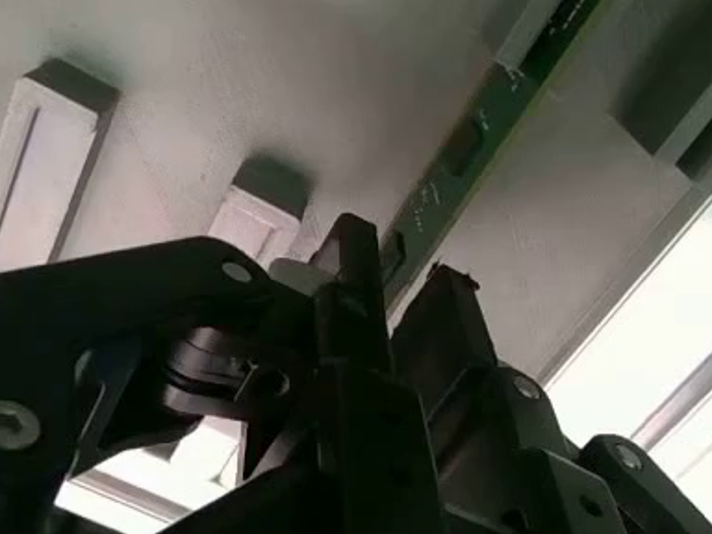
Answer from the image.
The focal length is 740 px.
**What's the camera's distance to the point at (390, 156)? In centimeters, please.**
It's about 16.6 centimeters away.

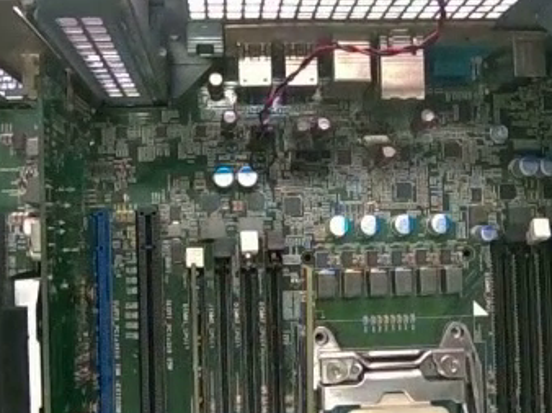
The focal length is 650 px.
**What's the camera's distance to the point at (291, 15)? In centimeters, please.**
It's about 22.9 centimeters away.

